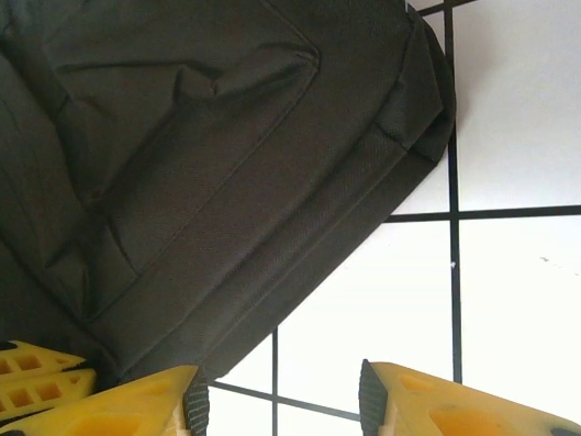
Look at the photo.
<question>I want to know how far the backpack at pixel (176,124) is from the spot at (113,434).</question>
<answer>16.8 cm</answer>
<question>I want to know how far the spot at (327,246) is from the spot at (334,407).</question>
<answer>8.7 cm</answer>
<question>I want to know how far the spot at (410,290) is from the spot at (444,391).</question>
<answer>13.8 cm</answer>
